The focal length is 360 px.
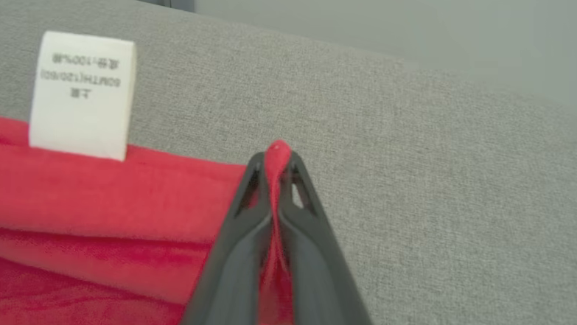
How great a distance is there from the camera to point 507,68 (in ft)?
2.045

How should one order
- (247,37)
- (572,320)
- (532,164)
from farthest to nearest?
(247,37) → (532,164) → (572,320)

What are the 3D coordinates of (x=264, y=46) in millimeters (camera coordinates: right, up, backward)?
(-21, 100, -308)

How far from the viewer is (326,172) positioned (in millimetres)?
231

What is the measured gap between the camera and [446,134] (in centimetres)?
27.8

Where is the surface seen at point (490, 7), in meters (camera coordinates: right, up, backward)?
(0.300, 0.230, -0.542)

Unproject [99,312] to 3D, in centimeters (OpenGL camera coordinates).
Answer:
(-8.6, -6.9, -16.6)

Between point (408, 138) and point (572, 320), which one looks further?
point (408, 138)

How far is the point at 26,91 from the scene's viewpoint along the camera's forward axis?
0.717ft

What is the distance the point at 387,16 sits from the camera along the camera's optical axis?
1.895 feet

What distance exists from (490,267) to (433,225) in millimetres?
37

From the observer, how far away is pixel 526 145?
29.3cm

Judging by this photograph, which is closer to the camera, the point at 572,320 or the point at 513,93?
the point at 572,320

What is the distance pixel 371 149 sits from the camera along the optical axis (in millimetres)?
251

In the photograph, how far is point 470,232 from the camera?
0.756 ft

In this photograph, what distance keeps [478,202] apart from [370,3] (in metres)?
0.419

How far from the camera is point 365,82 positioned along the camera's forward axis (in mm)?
301

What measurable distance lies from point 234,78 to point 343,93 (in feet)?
0.278

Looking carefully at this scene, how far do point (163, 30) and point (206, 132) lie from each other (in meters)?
0.124

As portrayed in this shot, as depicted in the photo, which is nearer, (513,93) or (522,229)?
(522,229)

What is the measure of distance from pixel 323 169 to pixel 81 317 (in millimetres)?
150

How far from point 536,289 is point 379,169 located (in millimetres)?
108

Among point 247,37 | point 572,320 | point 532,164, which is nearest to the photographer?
point 572,320
